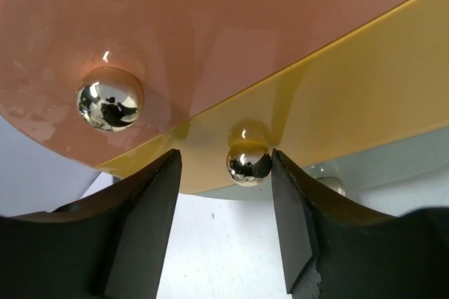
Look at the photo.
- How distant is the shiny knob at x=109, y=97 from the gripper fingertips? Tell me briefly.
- 6.9 cm, roughly.
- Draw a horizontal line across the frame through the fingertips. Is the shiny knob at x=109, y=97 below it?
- No.
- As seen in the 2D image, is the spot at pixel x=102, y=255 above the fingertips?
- No.
